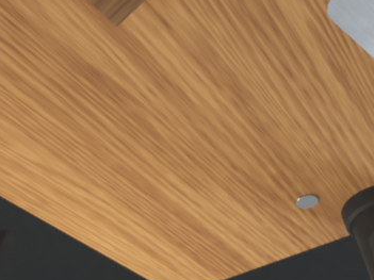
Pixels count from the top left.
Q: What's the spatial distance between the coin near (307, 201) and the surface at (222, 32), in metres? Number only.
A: 0.238
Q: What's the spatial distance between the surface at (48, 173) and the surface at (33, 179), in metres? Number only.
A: 0.020
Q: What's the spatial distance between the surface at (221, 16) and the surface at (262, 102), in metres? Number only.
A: 0.092
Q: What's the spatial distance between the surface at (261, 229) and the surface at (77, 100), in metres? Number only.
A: 0.279
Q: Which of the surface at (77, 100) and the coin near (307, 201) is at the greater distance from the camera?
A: coin near (307, 201)
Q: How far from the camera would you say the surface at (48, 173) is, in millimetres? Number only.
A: 402
